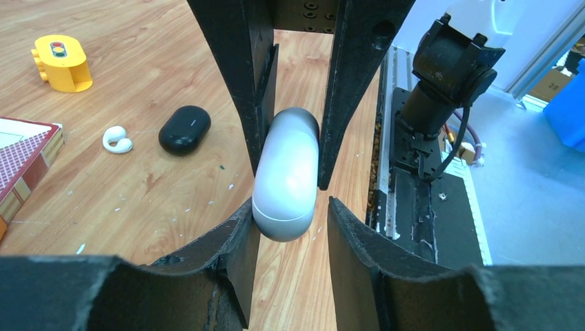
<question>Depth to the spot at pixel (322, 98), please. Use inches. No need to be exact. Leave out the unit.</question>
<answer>17</answer>
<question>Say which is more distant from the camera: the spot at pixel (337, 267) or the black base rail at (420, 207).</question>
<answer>black base rail at (420, 207)</answer>
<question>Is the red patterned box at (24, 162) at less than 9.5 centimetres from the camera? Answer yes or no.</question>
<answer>no</answer>
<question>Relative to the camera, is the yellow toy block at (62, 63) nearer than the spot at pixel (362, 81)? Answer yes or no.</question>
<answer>no</answer>
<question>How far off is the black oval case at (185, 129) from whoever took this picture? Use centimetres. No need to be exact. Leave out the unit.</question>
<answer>29</answer>
